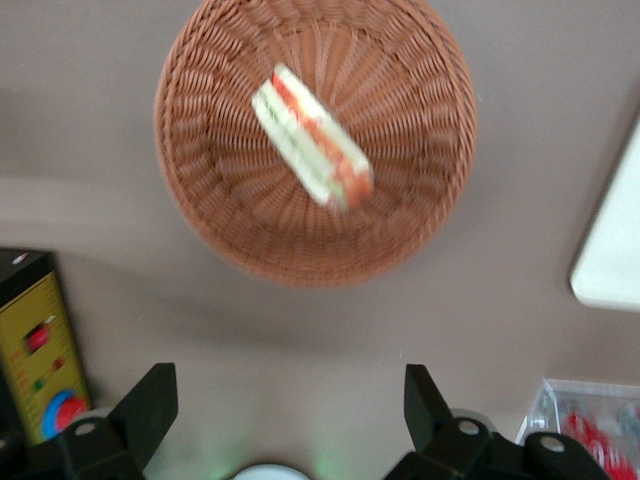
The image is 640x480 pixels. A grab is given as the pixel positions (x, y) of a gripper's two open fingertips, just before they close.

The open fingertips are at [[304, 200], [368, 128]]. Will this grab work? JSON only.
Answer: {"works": true}

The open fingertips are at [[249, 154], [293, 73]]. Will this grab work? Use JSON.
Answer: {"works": false, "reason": "slips"}

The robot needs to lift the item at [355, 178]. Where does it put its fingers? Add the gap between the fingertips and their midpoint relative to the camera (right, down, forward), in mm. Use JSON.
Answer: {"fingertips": [[304, 207], [360, 116]], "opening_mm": 86, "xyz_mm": [7, -65, 314]}

